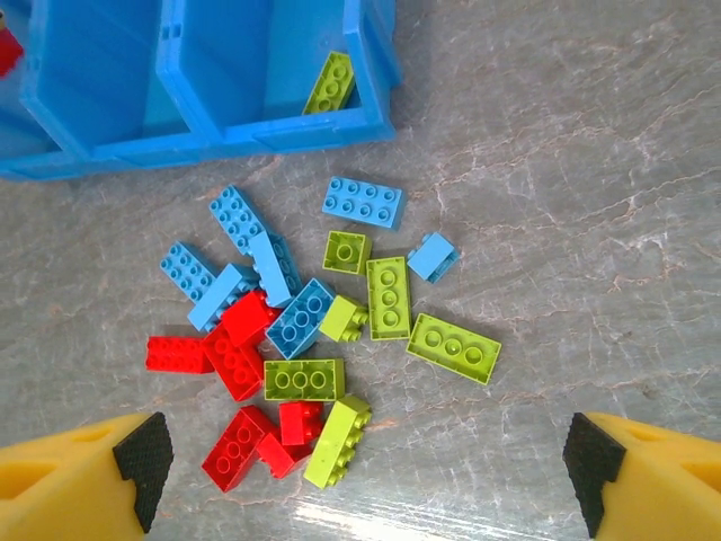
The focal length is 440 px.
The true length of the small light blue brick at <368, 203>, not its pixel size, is 6.6 centimetres.
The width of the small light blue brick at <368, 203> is 3.2 centimetres.
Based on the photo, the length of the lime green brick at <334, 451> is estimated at 6.9 centimetres.
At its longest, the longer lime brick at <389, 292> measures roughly 6.5 centimetres.
